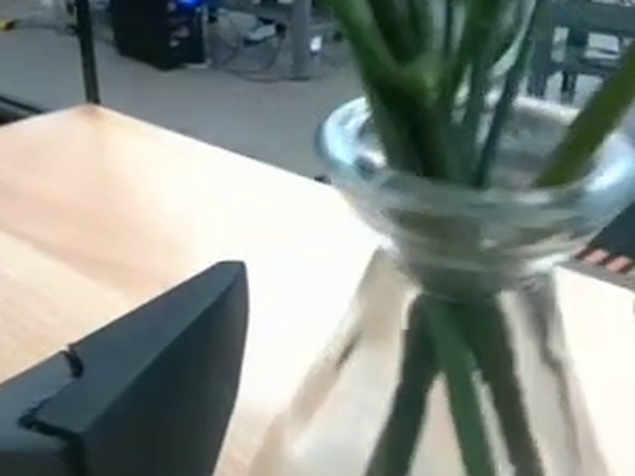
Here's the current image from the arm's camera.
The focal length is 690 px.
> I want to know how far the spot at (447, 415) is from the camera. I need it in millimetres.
Its depth is about 117 millimetres.
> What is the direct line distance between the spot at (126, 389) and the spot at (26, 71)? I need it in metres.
Looks like 3.356 metres.
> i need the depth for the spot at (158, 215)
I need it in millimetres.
I'd say 286 millimetres.
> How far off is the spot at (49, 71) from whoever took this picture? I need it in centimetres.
It's about 311.2 centimetres away.
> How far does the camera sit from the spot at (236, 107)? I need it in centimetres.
The spot at (236, 107) sits about 296.2 centimetres away.
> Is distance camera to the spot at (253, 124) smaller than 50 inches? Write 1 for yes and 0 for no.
0
